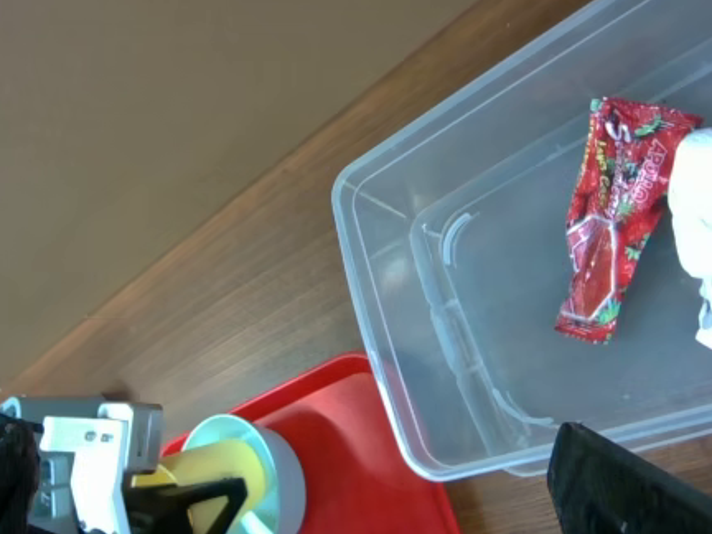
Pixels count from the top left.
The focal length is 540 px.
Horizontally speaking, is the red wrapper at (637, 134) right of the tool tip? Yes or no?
Yes
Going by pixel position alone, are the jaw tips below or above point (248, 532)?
Above
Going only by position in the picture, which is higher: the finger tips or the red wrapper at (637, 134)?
The red wrapper at (637, 134)
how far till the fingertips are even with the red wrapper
About 21.8 centimeters
